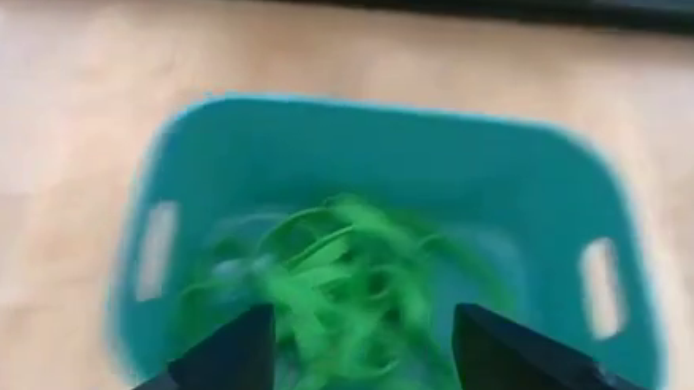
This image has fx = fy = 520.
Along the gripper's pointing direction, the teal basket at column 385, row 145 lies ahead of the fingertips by 9 centimetres.
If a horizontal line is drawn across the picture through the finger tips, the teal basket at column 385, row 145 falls above it.
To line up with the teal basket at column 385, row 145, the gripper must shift right.
